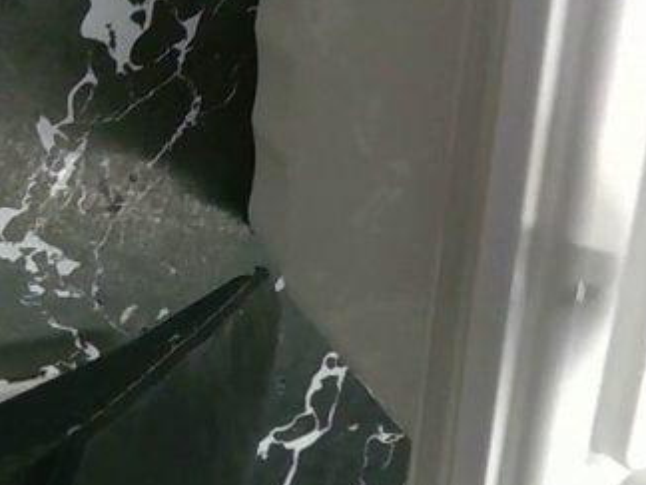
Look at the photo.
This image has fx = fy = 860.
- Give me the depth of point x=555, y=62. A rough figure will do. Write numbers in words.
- thirteen centimetres
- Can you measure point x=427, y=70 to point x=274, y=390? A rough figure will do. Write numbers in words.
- twenty centimetres
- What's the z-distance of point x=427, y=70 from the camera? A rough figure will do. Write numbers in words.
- seventeen centimetres
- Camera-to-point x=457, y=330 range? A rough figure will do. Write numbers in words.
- sixteen centimetres
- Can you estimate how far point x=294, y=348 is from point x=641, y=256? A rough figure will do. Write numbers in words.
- twenty centimetres
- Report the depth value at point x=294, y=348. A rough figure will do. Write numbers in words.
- thirty-four centimetres
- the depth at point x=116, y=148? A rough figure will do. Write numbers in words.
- twenty-seven centimetres
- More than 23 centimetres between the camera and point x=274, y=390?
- yes
